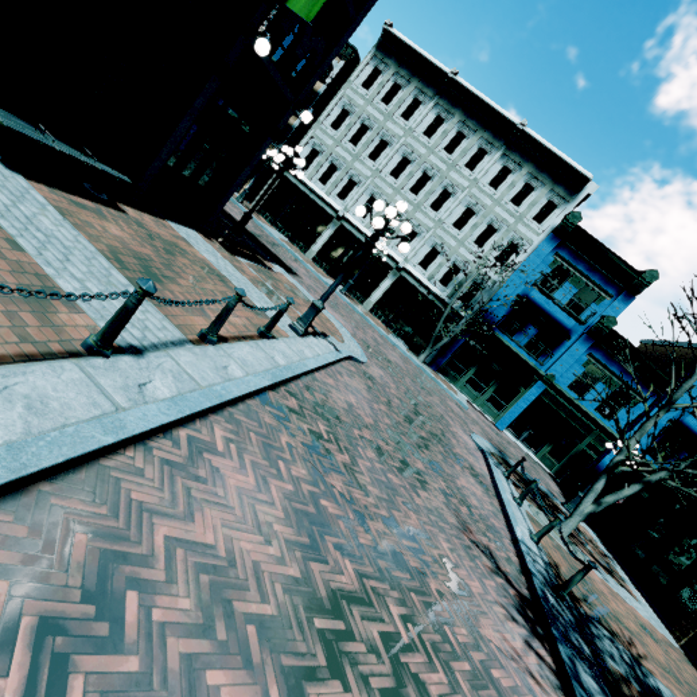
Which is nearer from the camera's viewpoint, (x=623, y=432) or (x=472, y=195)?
(x=623, y=432)

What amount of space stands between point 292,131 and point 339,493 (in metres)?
28.2

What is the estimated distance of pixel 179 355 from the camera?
496 centimetres

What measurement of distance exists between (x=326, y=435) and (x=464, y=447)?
27.8ft

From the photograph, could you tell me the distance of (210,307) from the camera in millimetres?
7112

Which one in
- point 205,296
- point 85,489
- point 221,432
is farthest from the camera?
point 205,296

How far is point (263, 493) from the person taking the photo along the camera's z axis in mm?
4277

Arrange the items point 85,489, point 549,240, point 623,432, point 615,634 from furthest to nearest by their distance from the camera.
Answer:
point 549,240 → point 623,432 → point 615,634 → point 85,489

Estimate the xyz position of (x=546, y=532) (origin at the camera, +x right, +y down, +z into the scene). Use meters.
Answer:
(4.32, 4.00, 9.72)

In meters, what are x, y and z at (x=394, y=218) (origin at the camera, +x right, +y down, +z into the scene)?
(0.98, -2.80, 9.21)

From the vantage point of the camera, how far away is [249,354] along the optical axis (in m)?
6.59

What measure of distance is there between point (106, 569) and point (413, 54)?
29.8 metres

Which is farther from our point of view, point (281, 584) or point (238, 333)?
point (238, 333)

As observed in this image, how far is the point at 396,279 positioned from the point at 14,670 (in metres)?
25.8

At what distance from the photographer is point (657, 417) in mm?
10986

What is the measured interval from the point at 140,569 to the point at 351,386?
7434 mm

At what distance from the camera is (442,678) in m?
4.00

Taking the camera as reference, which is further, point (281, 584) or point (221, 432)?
point (221, 432)

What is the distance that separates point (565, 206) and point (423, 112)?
9923mm

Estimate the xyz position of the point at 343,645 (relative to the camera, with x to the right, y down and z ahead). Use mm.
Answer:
(-43, 2333, 3459)

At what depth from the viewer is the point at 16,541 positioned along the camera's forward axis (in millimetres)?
2310

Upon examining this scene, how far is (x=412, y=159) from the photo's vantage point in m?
25.9

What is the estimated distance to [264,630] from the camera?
303 cm
